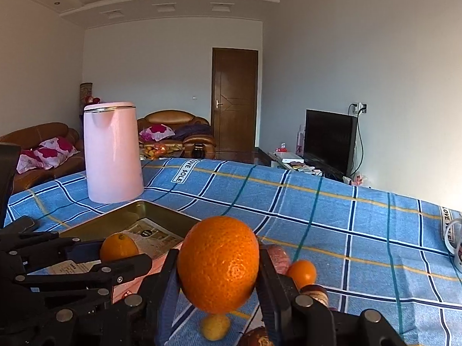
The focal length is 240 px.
Measuring x from the photo's centre, increasing to the right, is the pink kettle's horizontal error negative or positive?
Answer:
negative
Suppose the image is rotated so its right edge becomes the top edge. Would the smaller orange located at [118, 246] be below or above the bigger orange located at [218, 253]?
Answer:
below
A crop window is centered on the bigger orange located at [218, 253]. To re-center it on the pink kettle, which way should it slide, left or right?
Answer:
left
Which fits the blank to make this false, farther from or closer to: 'the pink kettle is ___ the camera than the smaller orange located at [118, 246]'?
Answer:
closer to
